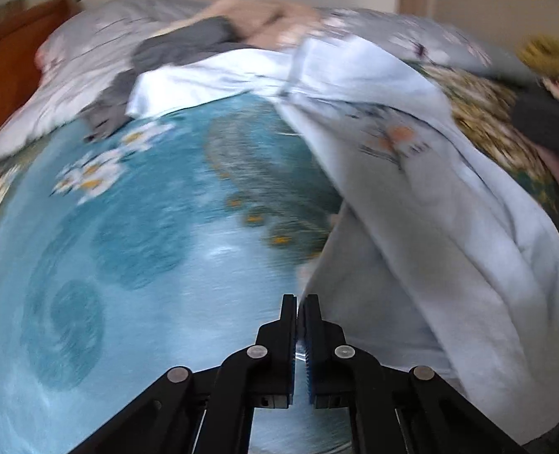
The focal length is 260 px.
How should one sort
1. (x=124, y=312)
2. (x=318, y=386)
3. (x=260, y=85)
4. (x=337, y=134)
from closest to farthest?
(x=318, y=386) → (x=124, y=312) → (x=337, y=134) → (x=260, y=85)

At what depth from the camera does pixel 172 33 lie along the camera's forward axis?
0.338 m

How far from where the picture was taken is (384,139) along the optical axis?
22.7cm

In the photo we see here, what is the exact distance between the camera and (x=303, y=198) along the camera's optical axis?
203 mm

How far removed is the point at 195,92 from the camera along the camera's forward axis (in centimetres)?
32.5

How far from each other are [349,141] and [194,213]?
0.153 metres

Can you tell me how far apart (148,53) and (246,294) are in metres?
0.426

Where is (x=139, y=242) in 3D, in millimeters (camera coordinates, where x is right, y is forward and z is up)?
(-118, 193, -12)

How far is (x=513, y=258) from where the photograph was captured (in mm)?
124

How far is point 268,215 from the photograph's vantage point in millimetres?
195

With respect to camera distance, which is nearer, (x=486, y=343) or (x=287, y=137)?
(x=486, y=343)

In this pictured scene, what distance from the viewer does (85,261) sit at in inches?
7.35

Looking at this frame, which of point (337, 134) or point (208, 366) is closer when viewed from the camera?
point (208, 366)

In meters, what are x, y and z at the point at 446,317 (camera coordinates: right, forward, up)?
(0.091, 0.112, -0.050)

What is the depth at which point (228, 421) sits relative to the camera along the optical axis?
0.047 metres

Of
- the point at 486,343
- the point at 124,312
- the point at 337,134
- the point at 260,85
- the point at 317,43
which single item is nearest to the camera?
the point at 486,343

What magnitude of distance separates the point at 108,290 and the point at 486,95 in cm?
67.6

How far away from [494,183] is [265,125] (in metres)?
0.249

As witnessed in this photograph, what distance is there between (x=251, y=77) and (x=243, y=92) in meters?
0.030

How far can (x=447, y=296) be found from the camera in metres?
0.118

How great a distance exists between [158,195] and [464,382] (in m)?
0.277

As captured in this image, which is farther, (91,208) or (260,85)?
(260,85)

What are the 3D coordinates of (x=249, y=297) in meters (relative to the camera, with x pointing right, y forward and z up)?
(-0.019, 0.152, -0.043)
